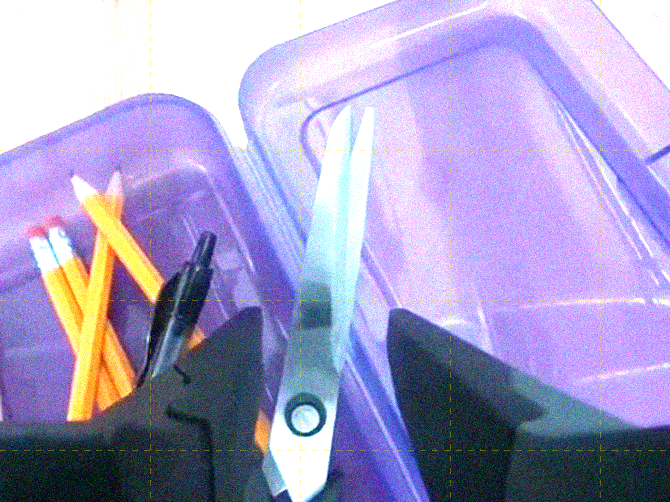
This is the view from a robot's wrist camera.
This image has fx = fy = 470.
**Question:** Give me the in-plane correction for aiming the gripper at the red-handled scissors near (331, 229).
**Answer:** The offset is 3 millimeters to the right and 16 millimeters up.

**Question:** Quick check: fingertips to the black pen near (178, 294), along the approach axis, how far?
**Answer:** 39 millimeters more.

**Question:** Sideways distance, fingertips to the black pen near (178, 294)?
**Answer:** That's 43 millimeters to the left.

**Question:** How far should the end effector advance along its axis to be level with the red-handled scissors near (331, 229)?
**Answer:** I'd say 21 millimeters.

